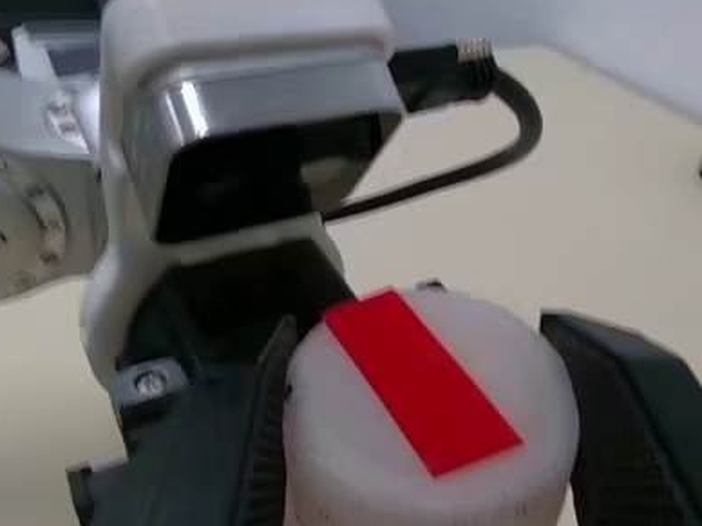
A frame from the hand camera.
<question>Answer this for the image: the spot at pixel x=31, y=214 closer to the camera than the spot at pixel x=415, y=436? Answer yes or no.</question>
<answer>no</answer>
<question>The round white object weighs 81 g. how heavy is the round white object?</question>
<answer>81 g</answer>
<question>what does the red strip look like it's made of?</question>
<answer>It looks like tape or paper.</answer>
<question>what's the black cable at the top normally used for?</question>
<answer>It normally carries power or data to a device.</answer>
<question>Depth to the spot at pixel x=163, y=387, please. Report lengths in inches.</question>
<answer>approx. 5.4 inches</answer>
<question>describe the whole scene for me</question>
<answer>A round white object with a red strip across its top sits between the dark fingers of a gripper. Grey and white robot hardware with a black cable fills the upper left. Behind it is a plain cream-coloured surface.</answer>
